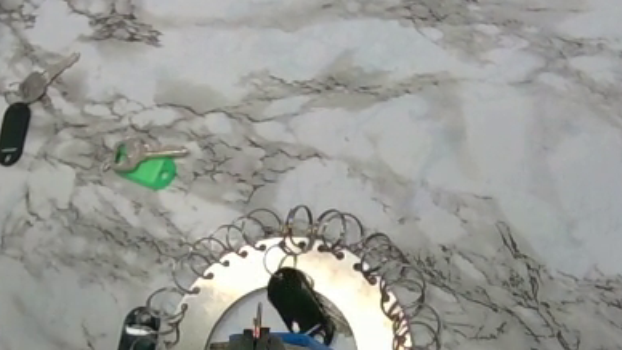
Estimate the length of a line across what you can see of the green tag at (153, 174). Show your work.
Physical span ≈ 3.1 cm
Opposite edges: (130, 180), (176, 169)
Span in the image = √((176 − 130)² + (180 − 169)²) = 47 px
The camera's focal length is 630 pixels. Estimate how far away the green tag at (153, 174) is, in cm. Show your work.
Depth = focal length × physical span ÷ span in the image = 630 × 3.1 ÷ 47 = 41.6 cm
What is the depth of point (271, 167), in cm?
36.6
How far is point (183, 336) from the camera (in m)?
0.354
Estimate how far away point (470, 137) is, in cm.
33.1
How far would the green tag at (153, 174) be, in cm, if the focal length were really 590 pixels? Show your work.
Depth = focal length × physical span ÷ span in the image = 590 × 3.1 ÷ 47 = 38.9 cm
